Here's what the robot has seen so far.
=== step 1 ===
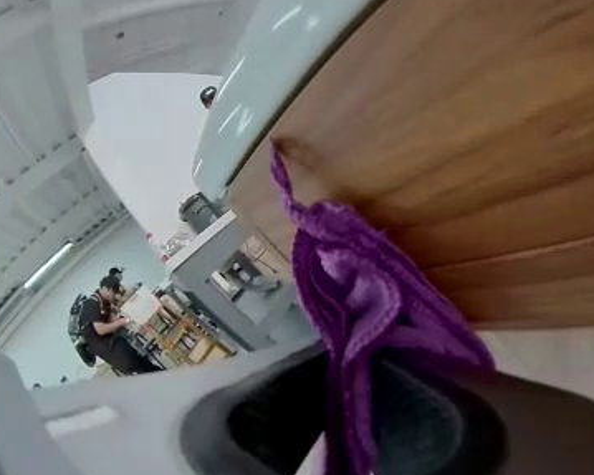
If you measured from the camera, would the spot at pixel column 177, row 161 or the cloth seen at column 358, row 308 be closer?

the cloth seen at column 358, row 308

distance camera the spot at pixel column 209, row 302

812 millimetres

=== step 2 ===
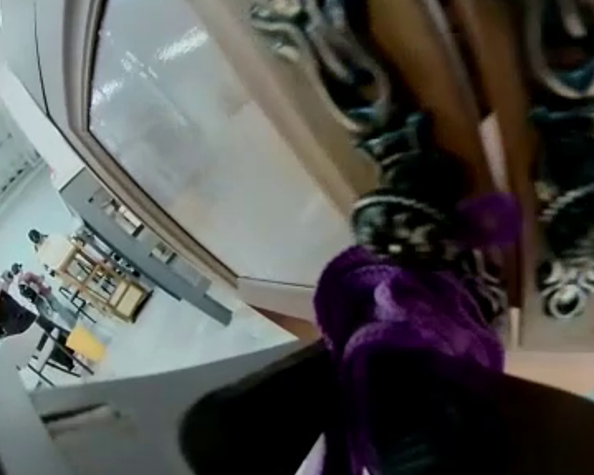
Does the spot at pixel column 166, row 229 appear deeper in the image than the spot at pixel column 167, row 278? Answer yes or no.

no

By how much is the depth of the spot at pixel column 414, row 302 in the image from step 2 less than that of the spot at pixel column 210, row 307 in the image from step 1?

718 millimetres

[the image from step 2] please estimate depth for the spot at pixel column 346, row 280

104 millimetres

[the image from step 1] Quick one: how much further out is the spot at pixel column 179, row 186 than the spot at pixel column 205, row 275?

2278 millimetres

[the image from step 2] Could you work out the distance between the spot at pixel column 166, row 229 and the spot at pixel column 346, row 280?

227 millimetres

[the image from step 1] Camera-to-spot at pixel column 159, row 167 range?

2983 millimetres

